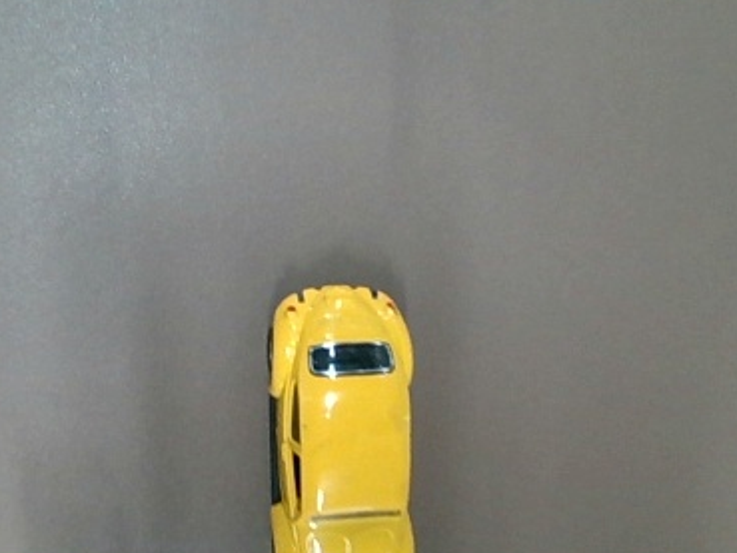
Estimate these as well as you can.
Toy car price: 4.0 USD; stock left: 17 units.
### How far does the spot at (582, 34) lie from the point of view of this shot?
about 0.279 meters

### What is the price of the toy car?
The toy car costs 4.0 USD.

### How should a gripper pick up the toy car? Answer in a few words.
Grip gently across its sides.

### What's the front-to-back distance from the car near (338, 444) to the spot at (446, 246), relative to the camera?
about 0.039 meters

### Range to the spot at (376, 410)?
about 0.238 meters

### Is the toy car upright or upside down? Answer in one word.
Upright

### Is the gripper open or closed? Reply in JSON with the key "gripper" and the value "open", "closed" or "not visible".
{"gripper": "not visible"}

